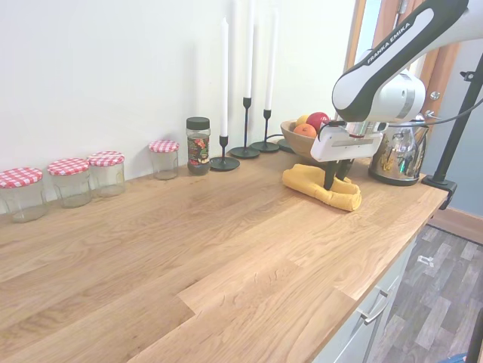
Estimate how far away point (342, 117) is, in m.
0.57
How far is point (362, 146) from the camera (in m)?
0.74
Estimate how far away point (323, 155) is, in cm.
68.8
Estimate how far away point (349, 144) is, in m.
0.71
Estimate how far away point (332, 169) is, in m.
0.74
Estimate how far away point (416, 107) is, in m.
0.56
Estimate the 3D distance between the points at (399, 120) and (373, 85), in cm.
13.0
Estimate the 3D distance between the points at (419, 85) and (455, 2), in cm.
18.1
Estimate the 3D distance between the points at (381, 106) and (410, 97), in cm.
6.2
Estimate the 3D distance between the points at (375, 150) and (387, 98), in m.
0.26
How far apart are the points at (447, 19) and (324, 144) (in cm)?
31.8
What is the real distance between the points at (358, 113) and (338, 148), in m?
0.17
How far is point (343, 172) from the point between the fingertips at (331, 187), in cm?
5.2
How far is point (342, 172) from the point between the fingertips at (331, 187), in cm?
5.2
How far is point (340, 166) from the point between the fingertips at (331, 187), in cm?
6.2
